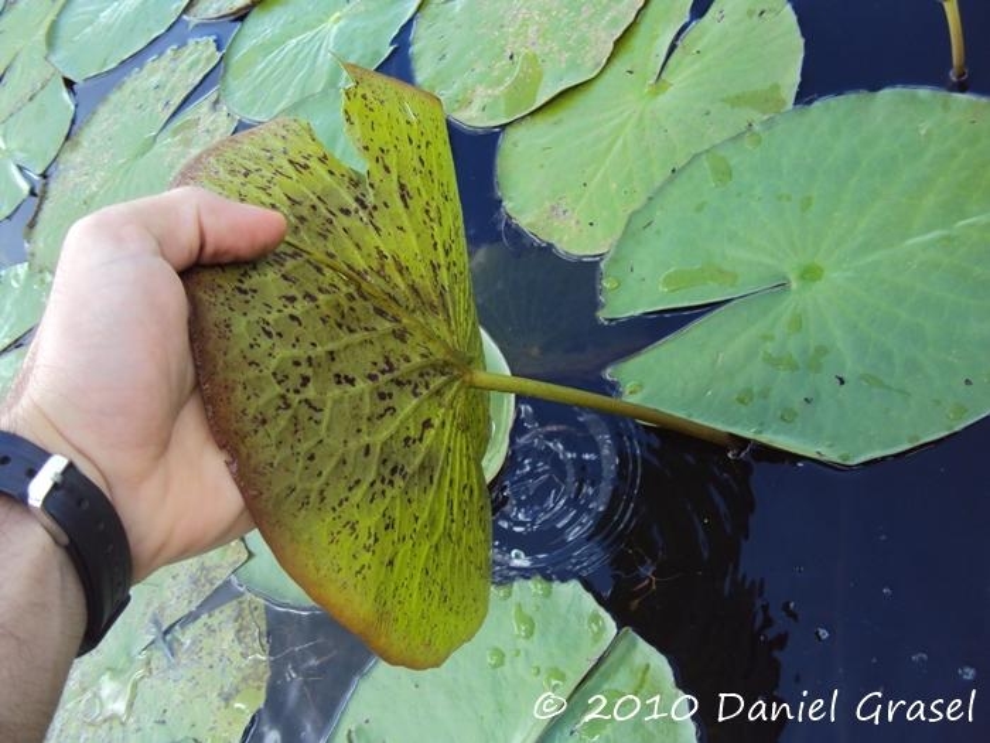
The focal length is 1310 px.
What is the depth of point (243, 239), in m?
0.352
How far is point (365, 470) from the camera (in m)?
0.361
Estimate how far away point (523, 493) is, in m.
0.494
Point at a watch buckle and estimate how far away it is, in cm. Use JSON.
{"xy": [43, 491], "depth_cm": 36.9}
